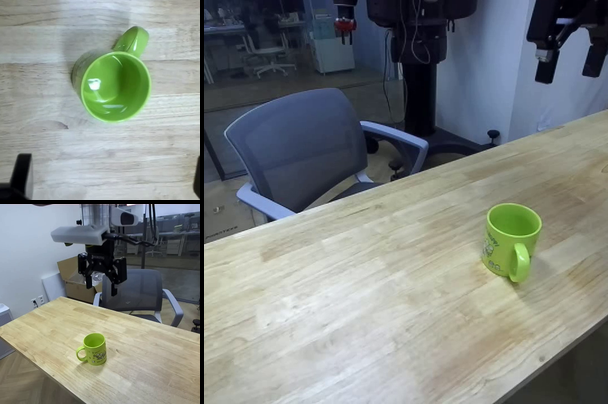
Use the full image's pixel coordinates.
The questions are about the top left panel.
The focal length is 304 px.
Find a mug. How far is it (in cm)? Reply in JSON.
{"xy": [117, 86], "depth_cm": 44.8}
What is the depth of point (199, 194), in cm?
15.7
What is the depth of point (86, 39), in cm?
43.2
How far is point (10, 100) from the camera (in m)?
0.453
